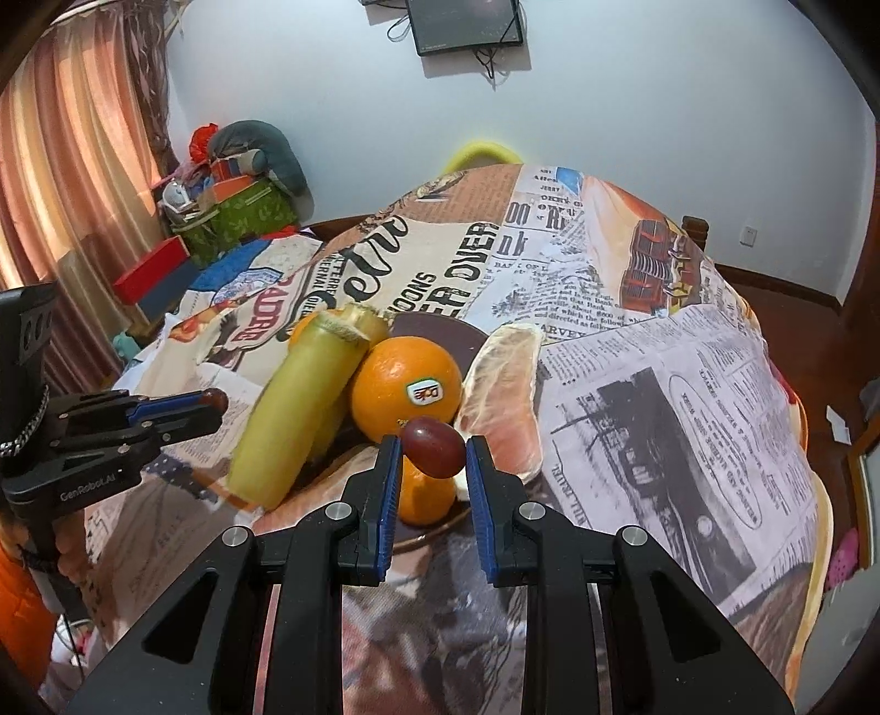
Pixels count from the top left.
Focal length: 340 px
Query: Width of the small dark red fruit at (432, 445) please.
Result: about 26 millimeters
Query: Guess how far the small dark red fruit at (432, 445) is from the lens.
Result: about 120 millimeters
